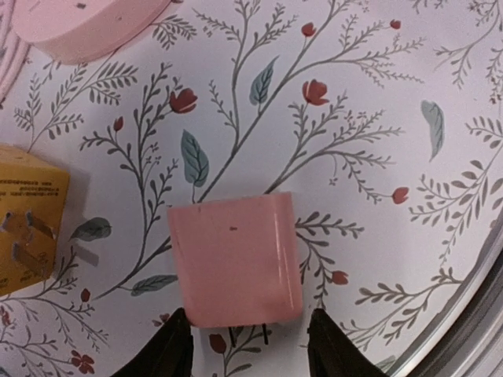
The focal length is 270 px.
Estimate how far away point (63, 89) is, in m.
0.114
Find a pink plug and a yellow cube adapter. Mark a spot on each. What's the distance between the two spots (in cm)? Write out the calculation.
Pink plug: pixel (233, 259), depth ≈ 7.9 cm
Yellow cube adapter: pixel (23, 219), depth ≈ 8.4 cm
Gap in the image plane ≈ 9.1 cm
Depth gap = 8.4 - 7.9 = 0.5 cm
Straight-line distance = √(gap in the image plane² + depth gap²) = √(9.1² + 0.5²) = 9.1 cm
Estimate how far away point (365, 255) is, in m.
0.103
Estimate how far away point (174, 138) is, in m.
0.109
